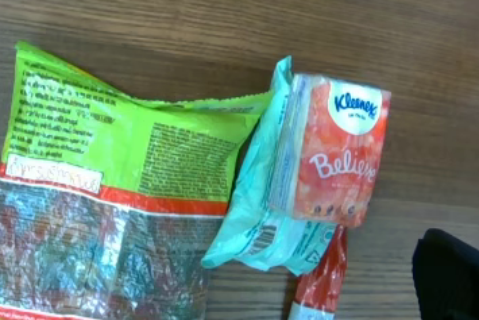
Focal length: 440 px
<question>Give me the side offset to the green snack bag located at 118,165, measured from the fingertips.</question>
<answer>My estimate is 4.2 cm left.</answer>
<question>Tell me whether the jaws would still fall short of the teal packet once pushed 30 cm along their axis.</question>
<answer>no</answer>
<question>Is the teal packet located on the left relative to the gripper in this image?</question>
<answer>no</answer>
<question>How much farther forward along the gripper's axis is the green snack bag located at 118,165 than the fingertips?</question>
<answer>12.1 cm or so.</answer>
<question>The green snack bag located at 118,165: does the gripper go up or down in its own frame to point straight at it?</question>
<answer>It's down in the gripper's frame.</answer>
